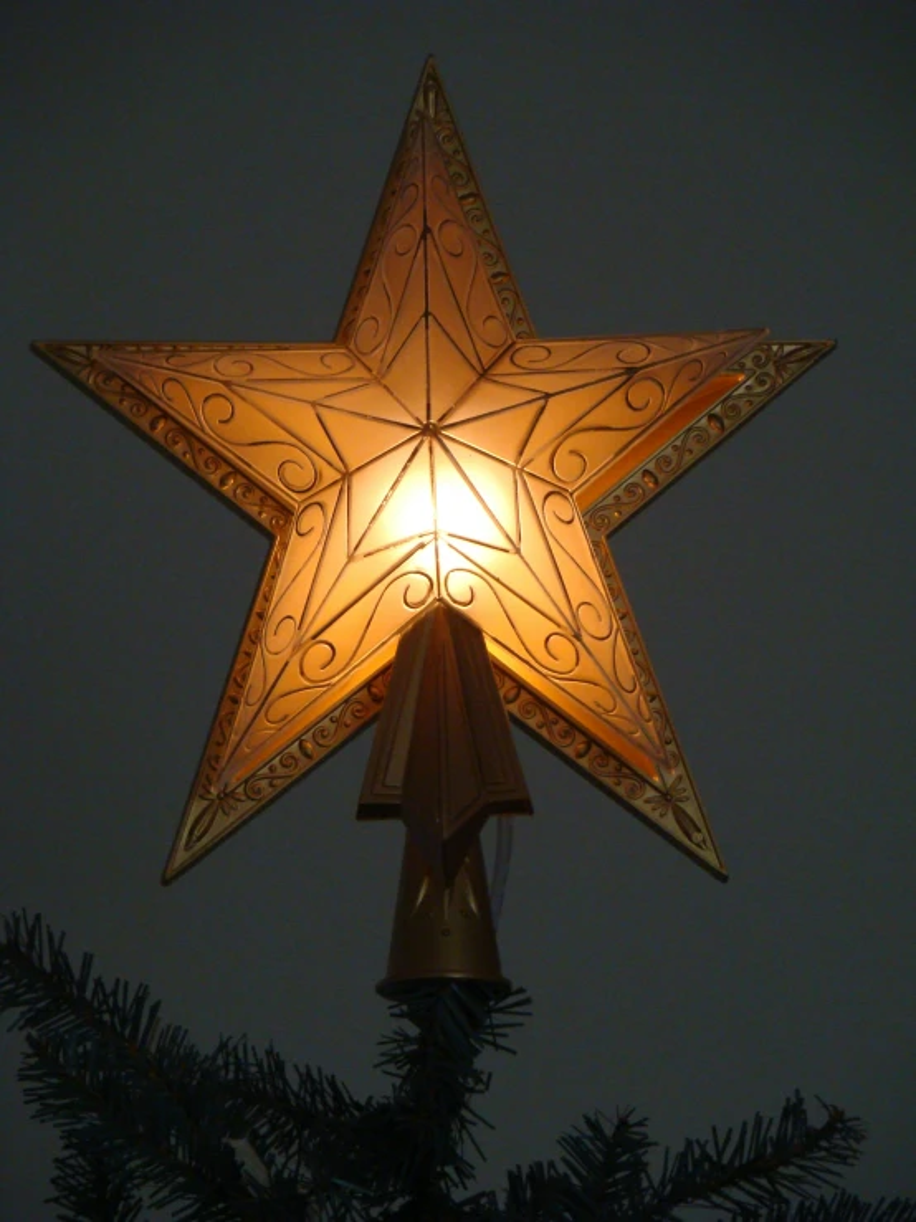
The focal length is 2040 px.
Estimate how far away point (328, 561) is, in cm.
61.7
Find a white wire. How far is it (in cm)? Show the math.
Location: (501, 865)
Edges: (495, 928), (506, 816)
Apparent span = √((506 − 495)² + (928 − 816)²) = 113 px
Real span ≈ 3.2 cm
Depth = focal length × real span ÷ apparent span = 2040 × 3.2 ÷ 113 = 57.8 cm
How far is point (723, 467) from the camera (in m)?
0.86
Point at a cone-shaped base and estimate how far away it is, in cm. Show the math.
Location: (442, 926)
Edges: (437, 979), (475, 837)
Apparent span = √((475 − 437)² + (979 − 837)²) = 147 px
Real span ≈ 3.7 cm
Depth = focal length × real span ÷ apparent span = 2040 × 3.7 ÷ 147 = 51.3 cm
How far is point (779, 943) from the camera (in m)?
0.78
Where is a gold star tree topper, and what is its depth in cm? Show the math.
Location: (440, 496)
Edges: (427, 66), (526, 728)
Apparent span = √((526 − 427)² + (728 − 66)²) = 669 px
Real span ≈ 20.4 cm
Depth = focal length × real span ÷ apparent span = 2040 × 20.4 ÷ 669 = 62.2 cm
